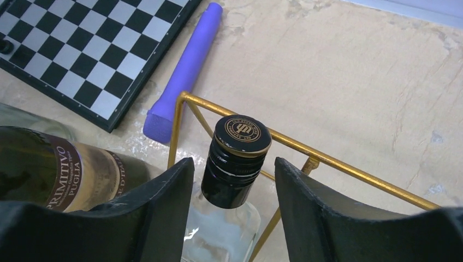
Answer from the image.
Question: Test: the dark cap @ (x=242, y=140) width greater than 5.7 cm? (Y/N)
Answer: N

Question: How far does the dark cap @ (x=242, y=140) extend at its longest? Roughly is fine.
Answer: 5 cm

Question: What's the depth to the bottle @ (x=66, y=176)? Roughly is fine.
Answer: 18 cm

